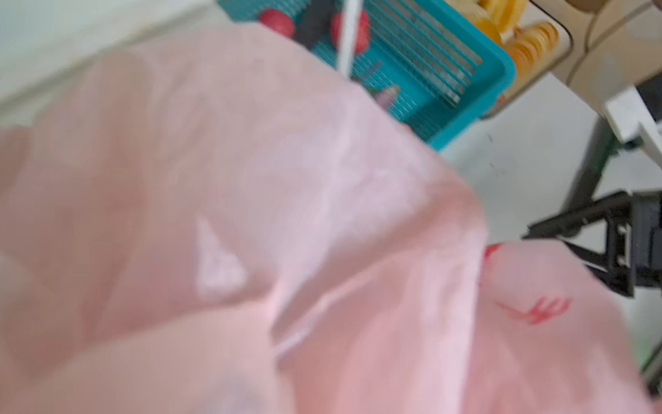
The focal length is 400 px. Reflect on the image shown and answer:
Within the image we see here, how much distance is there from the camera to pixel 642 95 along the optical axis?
30.0 centimetres

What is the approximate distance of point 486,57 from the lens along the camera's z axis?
0.520m

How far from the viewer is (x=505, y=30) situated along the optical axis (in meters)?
0.671

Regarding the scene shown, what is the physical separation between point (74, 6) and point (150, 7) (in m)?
0.028

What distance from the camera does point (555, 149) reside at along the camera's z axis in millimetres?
591

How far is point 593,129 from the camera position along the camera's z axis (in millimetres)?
615

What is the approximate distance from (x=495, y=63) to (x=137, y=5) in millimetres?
451

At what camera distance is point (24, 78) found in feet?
0.495

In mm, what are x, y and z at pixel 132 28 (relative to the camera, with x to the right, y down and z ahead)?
(-79, -65, 166)

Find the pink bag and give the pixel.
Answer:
[183, 334]

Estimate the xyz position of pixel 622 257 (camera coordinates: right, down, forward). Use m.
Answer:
(0.206, 0.035, 0.287)

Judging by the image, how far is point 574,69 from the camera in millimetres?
703

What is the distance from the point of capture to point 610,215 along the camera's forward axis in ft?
0.948
